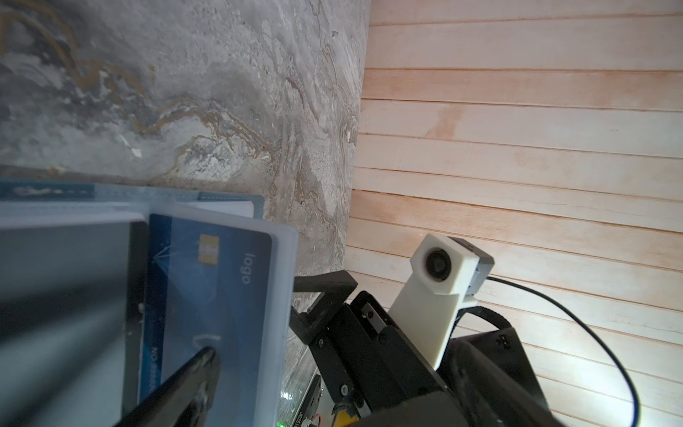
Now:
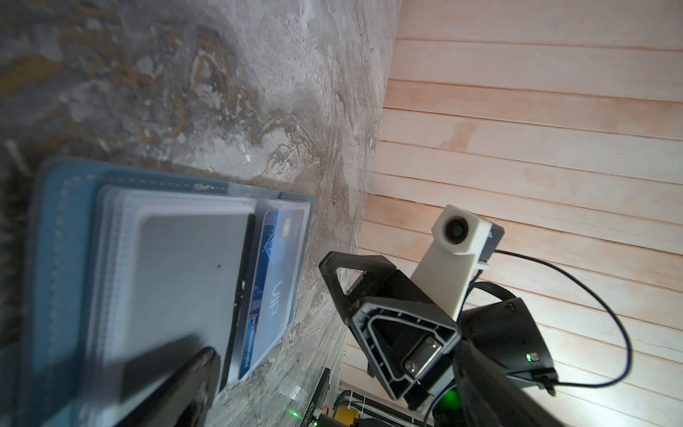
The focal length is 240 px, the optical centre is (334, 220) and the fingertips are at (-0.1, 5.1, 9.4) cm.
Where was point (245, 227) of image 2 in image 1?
[127, 238]
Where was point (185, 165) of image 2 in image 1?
[2, 164]
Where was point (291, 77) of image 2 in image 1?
[203, 55]
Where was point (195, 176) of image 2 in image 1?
[29, 178]
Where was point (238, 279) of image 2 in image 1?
[128, 301]
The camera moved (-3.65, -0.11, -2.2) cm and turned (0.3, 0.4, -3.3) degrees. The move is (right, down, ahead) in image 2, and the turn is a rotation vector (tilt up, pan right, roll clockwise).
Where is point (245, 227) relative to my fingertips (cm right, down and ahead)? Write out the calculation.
Match in image 1: (127, 238)
Lens distortion: small
Corrected for the turn = (127, 238) rotated by (-0.3, -0.4, 3.3) degrees = (123, 227)
Parallax in x = 123 - 245 = -122 px
Pixels from centre = 123 - 334 = -211 px
Depth = (focal length · move right - pixels from centre · move ahead) / parallax = (240 · (-3.65) - (-211) · (-2.2)) / (-122) = (-876 - 464.2) / (-122) = -1340.2 / (-122) = 11.0 cm
Right of the camera = (x - centre x) · depth / focal length = (245 - 334) · 11.0 / 240 = -4.1 cm
Down from the camera = (y - centre y) · depth / focal length = (227 - 220) · 11.0 / 240 = 0.3 cm
From the fingertips = (right, down, depth) - fingertips = (-4.1, 0.3, 11.0) - (-0.1, 5.1, 9.4) = (-4.0, -4.8, 1.6) cm
Would the fingertips close on that exact spot? no
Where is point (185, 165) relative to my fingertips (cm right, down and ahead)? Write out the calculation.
Match in image 1: (2, 164)
Lens distortion: small
Corrected for the turn = (2, 164) rotated by (-0.3, -0.4, 3.3) degrees = (1, 146)
Parallax in x = 1 - 185 = -184 px
Pixels from centre = 1 - 334 = -333 px
Depth = (focal length · move right - pixels from centre · move ahead) / parallax = (240 · (-3.65) - (-333) · (-2.2)) / (-184) = (-876 - 732.6) / (-184) = -1608.6 / (-184) = 8.7 cm
Right of the camera = (x - centre x) · depth / focal length = (185 - 334) · 8.7 / 240 = -5.4 cm
Down from the camera = (y - centre y) · depth / focal length = (165 - 220) · 8.7 / 240 = -2.0 cm
From the fingertips = (right, down, depth) - fingertips = (-5.4, -2.0, 8.7) - (-0.1, 5.1, 9.4) = (-5.3, -7.1, -0.7) cm
Would the fingertips close on that exact spot? no
